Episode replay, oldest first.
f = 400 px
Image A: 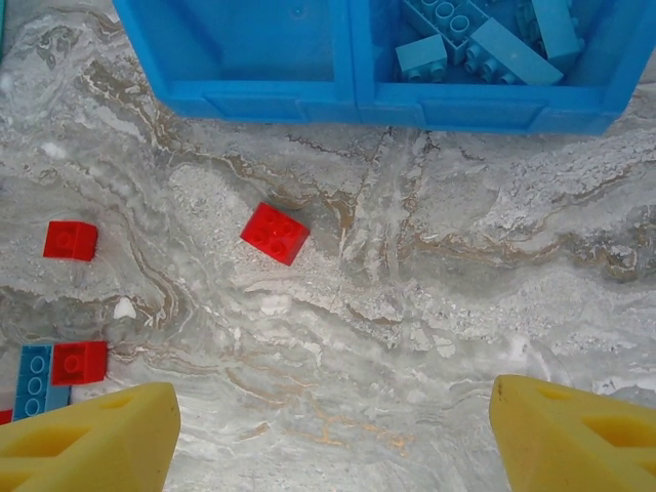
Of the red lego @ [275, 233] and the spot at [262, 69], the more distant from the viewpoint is the spot at [262, 69].
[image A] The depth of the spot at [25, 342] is 347 mm.
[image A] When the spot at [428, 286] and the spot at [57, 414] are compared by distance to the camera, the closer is the spot at [57, 414].
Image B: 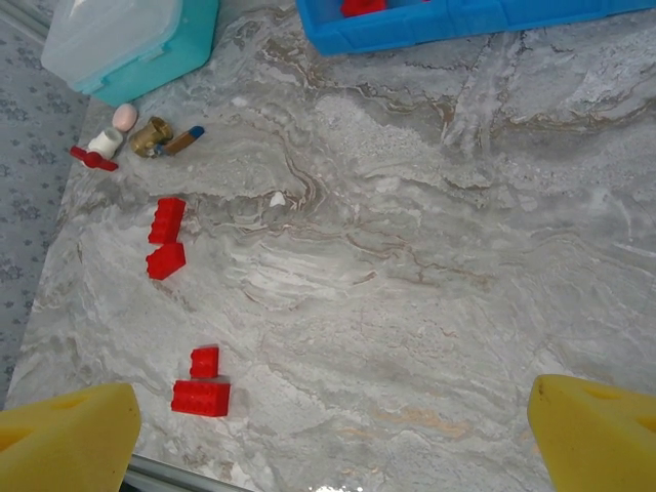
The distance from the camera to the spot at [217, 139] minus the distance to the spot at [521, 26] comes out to 212 mm.
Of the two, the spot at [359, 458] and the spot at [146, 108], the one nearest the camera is the spot at [359, 458].
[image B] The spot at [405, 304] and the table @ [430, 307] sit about 23 mm from each other.
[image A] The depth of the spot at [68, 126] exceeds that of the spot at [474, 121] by 123 mm.
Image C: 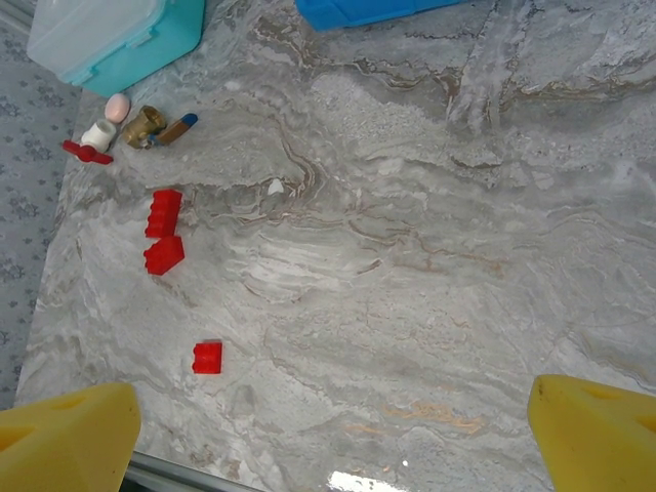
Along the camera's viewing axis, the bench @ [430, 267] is 316 mm out.
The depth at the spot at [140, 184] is 582 mm.
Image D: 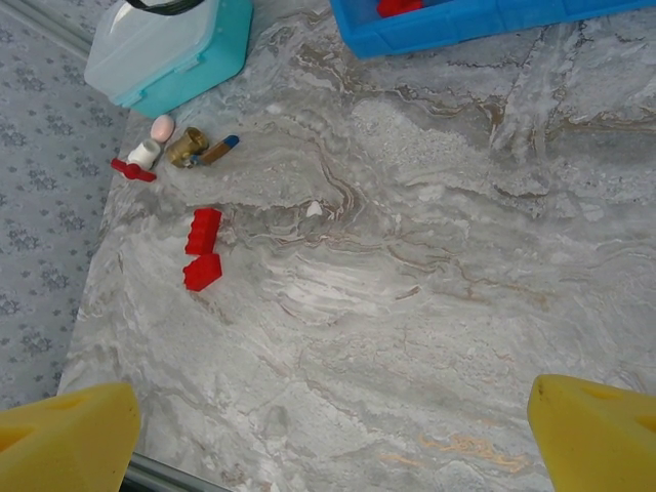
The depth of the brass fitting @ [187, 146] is 583 mm.
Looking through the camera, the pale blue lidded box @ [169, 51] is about 572 mm away.
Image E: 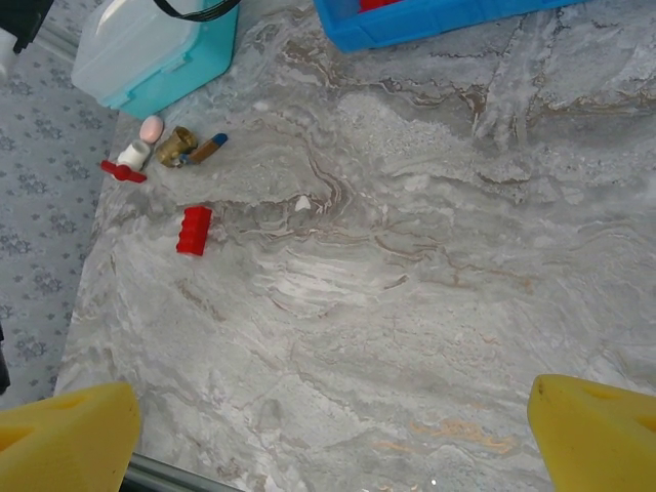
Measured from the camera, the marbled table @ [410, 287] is 338 mm away.
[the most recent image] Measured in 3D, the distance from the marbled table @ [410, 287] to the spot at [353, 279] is 59 mm.
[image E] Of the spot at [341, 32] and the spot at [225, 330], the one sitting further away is the spot at [225, 330].
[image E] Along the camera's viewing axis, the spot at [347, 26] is 385 mm out.
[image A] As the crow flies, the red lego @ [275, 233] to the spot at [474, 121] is 155 mm.
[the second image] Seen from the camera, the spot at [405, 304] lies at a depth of 340 mm.
